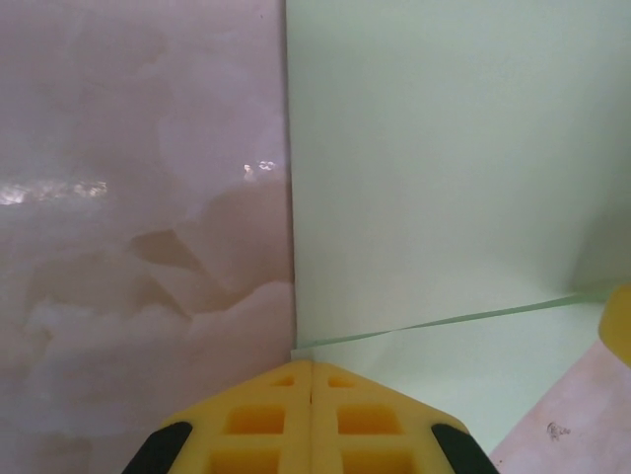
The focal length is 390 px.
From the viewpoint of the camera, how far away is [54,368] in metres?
0.078

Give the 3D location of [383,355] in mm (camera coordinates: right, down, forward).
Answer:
(20, 31, 103)

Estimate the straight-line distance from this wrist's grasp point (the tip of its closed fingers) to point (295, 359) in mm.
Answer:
7

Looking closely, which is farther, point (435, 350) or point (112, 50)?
point (435, 350)

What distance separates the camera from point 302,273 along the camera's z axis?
91 millimetres

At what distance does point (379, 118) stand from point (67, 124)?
0.064 meters

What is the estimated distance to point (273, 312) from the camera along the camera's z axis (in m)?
0.091

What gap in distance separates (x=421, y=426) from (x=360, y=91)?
0.068 meters

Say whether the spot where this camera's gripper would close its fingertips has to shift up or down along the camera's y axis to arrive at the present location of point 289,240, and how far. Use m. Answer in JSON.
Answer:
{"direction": "up", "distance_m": 0.034}

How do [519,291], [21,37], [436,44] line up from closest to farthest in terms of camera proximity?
1. [21,37]
2. [436,44]
3. [519,291]

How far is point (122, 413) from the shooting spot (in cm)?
8.4

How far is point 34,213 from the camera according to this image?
0.234ft

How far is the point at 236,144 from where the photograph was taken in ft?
0.264

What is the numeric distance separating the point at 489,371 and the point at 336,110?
90 mm

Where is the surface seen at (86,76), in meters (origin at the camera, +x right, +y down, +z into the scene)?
(-0.040, -0.030, 0.070)

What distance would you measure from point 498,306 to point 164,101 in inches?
4.06

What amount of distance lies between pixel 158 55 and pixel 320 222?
0.155 feet

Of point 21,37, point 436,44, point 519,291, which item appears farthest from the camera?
point 519,291

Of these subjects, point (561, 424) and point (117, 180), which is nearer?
point (117, 180)

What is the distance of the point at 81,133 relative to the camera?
71 mm

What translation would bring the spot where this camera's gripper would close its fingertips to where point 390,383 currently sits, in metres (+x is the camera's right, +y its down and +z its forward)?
(0.022, 0.005, 0.012)

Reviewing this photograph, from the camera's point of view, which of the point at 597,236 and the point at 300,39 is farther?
the point at 597,236

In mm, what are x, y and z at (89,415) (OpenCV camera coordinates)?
(-47, 37, 82)

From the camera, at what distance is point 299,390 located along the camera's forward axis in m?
0.075

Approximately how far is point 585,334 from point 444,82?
0.098 metres

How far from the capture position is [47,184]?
71 mm

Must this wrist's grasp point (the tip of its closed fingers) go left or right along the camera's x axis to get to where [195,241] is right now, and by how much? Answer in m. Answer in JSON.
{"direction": "left", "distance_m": 0.025}
